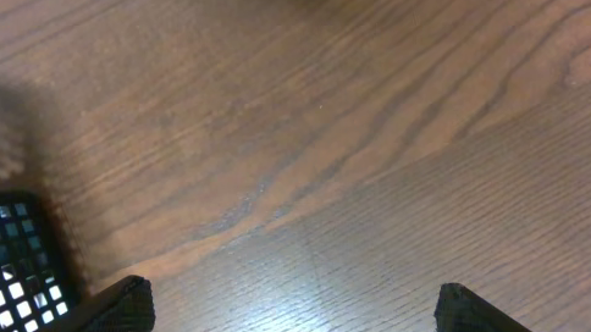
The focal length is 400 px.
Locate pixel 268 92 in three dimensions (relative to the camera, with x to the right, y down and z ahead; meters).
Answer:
(-0.019, -0.051, 0.272)

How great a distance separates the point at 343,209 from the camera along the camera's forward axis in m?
0.270

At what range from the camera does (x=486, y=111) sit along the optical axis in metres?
0.260

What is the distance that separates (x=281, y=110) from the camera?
0.272 meters

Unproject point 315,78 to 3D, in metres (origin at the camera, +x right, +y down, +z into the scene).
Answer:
(0.014, -0.059, 0.269)

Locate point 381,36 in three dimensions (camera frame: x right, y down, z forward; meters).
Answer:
(0.057, -0.087, 0.264)

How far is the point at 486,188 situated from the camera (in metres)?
0.262

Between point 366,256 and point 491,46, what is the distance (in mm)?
161

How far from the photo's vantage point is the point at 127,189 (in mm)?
283

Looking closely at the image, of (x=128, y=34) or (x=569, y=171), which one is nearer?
(x=569, y=171)

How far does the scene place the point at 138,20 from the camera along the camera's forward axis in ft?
0.914

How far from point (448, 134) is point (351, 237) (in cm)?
9.4

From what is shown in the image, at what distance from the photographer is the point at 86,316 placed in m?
0.075

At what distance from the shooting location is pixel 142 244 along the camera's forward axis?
283mm

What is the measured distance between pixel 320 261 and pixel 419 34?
0.545 ft

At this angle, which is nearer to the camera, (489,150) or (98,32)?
(489,150)

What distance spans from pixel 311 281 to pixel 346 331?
0.042 meters

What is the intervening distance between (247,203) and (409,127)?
0.122 meters

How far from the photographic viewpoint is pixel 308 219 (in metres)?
0.272

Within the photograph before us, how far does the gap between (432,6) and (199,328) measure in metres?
0.274
